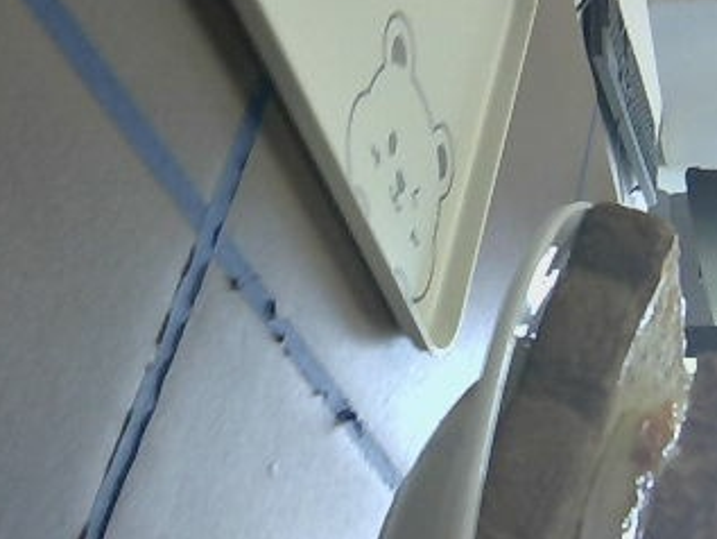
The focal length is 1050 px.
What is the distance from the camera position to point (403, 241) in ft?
1.481

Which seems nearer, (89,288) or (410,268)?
(89,288)

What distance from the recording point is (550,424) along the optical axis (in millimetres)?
170

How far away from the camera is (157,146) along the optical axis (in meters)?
0.284

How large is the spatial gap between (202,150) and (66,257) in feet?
0.219

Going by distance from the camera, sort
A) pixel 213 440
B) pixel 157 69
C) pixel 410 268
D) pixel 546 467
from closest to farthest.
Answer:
pixel 546 467
pixel 157 69
pixel 213 440
pixel 410 268

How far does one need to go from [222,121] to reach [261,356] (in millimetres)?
77

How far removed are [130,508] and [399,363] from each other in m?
0.193

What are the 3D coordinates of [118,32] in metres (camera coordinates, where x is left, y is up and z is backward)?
(0.061, 0.060, -0.267)

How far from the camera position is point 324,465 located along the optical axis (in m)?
0.384

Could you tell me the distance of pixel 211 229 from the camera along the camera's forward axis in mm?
310

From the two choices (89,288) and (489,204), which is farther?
(489,204)

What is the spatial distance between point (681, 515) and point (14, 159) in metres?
0.157

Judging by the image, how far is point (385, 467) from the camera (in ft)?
1.445

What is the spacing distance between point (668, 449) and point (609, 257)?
35mm

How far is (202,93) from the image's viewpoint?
30.3 centimetres

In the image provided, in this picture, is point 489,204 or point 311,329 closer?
point 311,329

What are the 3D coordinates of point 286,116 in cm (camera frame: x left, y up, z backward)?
(2.4, 5.1, -35.2)

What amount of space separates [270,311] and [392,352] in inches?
4.31

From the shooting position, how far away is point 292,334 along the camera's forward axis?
0.359 metres

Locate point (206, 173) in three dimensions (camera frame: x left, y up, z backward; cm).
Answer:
(4.4, 2.8, -30.7)

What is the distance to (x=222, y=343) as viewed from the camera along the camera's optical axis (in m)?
0.317

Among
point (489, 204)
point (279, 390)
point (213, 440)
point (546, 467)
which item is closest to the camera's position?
point (546, 467)
